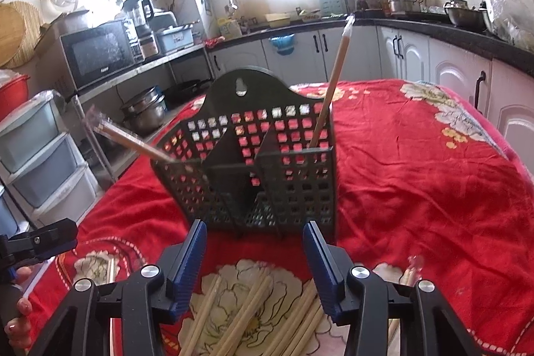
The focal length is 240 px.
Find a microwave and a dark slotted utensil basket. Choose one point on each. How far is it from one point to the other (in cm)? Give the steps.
Microwave: at (78, 60), depth ≈ 69.4 cm
Dark slotted utensil basket: at (247, 171), depth ≈ 19.8 cm
Difference in the image plane ≈ 84.9 cm
Depth difference = 69.4 - 19.8 = 49.6 cm
Straight-line distance = √(difference in the image plane² + depth difference²) = √(84.9² + 49.6²) = 98.3 cm
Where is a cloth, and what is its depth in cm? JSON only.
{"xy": [428, 185], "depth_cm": 21.5}
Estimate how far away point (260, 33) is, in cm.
147.8
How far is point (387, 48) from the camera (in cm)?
114.4
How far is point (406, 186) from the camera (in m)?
0.224
